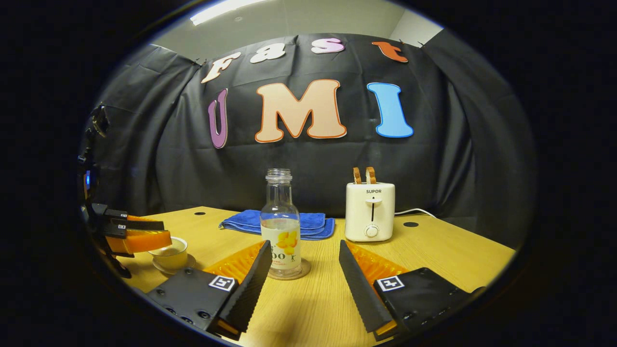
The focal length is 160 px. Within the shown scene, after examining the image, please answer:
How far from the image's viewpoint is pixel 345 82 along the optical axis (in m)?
0.550

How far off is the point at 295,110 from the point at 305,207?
457mm

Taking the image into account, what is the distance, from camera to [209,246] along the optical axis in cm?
29.3

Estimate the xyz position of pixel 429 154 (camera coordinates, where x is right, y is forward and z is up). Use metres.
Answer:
(0.508, 0.492, 0.109)

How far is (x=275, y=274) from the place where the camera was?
0.213m

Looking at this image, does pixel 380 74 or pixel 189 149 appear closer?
pixel 380 74

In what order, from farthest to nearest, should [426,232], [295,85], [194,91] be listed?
[194,91] → [295,85] → [426,232]

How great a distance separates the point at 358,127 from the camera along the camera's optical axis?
0.551m

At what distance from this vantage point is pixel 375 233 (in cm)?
31.7

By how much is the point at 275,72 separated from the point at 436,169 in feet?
3.033

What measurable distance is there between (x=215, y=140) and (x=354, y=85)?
729 mm

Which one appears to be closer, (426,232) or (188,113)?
(426,232)

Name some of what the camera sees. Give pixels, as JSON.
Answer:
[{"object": "ceiling strip light", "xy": [225, 7]}]

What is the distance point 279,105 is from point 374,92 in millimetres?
425

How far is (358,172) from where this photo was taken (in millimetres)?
425

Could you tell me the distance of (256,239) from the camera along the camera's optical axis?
1.242 ft

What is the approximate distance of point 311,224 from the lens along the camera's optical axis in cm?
45.1

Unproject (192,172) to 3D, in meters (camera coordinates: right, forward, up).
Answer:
(-0.671, 0.709, 0.034)
